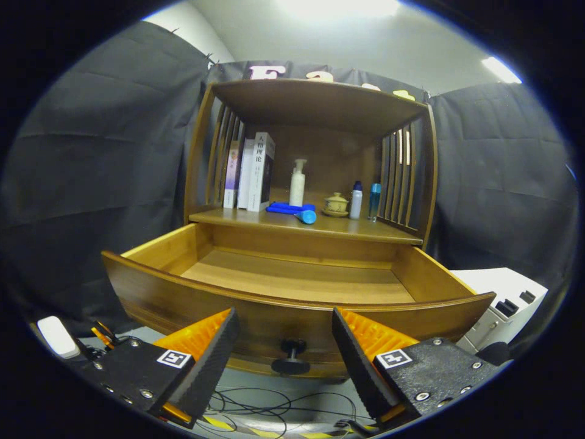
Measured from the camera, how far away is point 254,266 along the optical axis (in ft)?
1.44

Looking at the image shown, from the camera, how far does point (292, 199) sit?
2.038 ft

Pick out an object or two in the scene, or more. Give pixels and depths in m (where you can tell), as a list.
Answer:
- countertop (365,228)
- wooden drawer (292,286): 0.363 m
- small lidded cup (336,204): 0.597 m
- white pump bottle (297,183): 0.608 m
- white box (502,302)

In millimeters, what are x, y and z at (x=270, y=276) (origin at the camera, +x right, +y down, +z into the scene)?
(-46, 136, 399)

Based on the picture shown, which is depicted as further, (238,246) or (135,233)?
(135,233)

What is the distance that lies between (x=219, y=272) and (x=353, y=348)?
0.35 meters

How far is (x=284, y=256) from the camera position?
486 millimetres

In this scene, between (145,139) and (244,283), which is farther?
(145,139)

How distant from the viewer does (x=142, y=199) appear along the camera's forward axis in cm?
77.5

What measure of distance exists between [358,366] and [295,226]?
0.34 meters

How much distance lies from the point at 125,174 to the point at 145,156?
0.510ft

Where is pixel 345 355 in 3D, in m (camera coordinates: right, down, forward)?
(0.033, 0.092, 0.089)

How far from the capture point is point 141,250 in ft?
0.71

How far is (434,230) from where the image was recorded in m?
1.00

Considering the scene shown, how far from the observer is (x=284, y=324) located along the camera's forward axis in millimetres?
131

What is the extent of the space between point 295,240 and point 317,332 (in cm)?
34.6

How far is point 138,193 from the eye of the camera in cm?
75.6

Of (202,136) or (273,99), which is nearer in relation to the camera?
(202,136)
